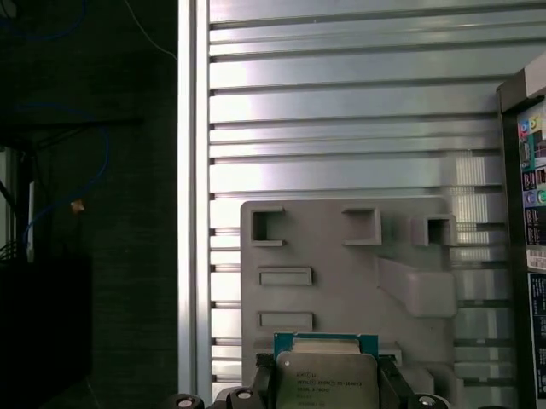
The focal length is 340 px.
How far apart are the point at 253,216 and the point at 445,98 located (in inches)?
9.54

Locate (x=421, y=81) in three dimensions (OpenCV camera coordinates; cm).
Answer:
(16.0, -13.9, 36.4)

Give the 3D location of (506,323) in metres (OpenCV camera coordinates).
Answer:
(0.239, 0.118, 0.343)

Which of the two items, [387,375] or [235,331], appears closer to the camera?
[387,375]

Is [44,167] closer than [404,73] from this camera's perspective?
No

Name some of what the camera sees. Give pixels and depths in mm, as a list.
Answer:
- slatted table (340,127): 369 mm
- gray tray (340,272): 353 mm
- cpu (326,370): 127 mm

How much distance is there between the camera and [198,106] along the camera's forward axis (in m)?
0.383

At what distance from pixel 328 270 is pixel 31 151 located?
1.231m

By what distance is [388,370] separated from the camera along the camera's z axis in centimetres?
12.2

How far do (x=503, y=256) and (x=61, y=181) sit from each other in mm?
1382

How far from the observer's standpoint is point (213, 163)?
383mm

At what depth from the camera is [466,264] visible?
1.147 ft

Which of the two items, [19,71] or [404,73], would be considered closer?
[404,73]

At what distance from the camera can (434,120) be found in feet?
1.186

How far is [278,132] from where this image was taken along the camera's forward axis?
0.375 meters

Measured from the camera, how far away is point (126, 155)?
1.239 metres

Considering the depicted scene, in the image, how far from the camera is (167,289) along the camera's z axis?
3.893ft

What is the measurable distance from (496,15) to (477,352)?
358mm
